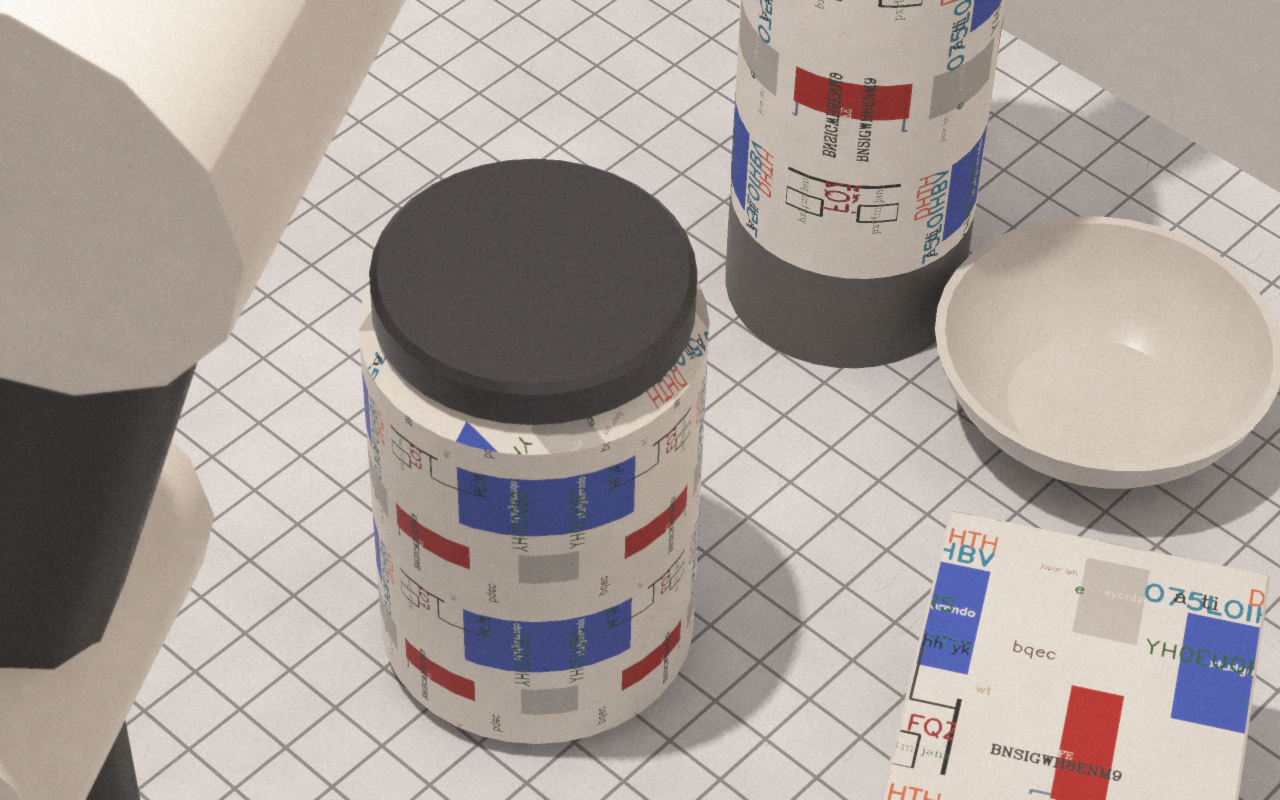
need distance the point at x=1136, y=743 to the jar at x=535, y=446
Measure in centimetres.
Answer: 17.0 cm
need distance the point at x=411, y=564 to the bowl at x=1107, y=350
Measure in centimetres.
Answer: 25.6 cm
need distance the point at x=484, y=151 to the point at x=695, y=495
Measure in centimetres.
Answer: 23.2 cm
need distance the point at x=903, y=696 to the point at x=1164, y=351
Measure in centimetres.
Answer: 15.5 cm
Of the bowl at x=1107, y=350 and the jar at x=535, y=446, is the latter farther from the camera?
Answer: No
Which one is deeper in the image, the point at x=1164, y=351 or the point at x=411, y=564?
Answer: The point at x=1164, y=351
What's the camera depth reading for the point at x=490, y=236? Measure in centimetres.
Answer: 74.9 cm
